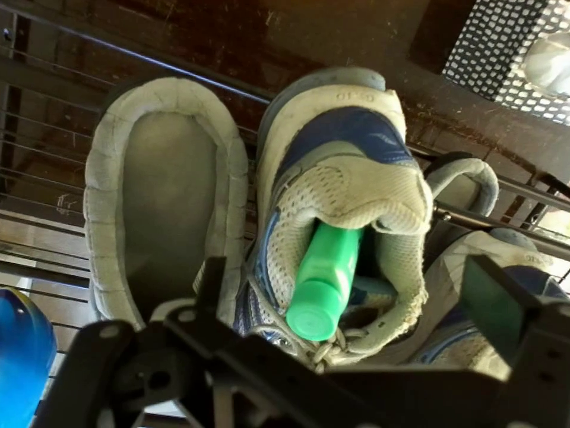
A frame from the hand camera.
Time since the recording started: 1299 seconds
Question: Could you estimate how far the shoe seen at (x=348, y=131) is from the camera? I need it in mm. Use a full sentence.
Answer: Relative to the camera, the shoe seen at (x=348, y=131) sits at a depth of 207mm.

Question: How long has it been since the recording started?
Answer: 1299 seconds

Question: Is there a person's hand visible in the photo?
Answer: No, none is visible.

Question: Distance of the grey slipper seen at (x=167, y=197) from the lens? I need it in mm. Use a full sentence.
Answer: From the look of it, the grey slipper seen at (x=167, y=197) is 252mm from the camera.

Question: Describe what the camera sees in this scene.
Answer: Worn sneakers and grey slippers sit on a dark wire rack, and a green bottle is tucked into the opening of one sneaker. A shiny blue object is partly visible at the left edge, and a black and white patterned item is at the top right. Black gripper parts show along the bottom.

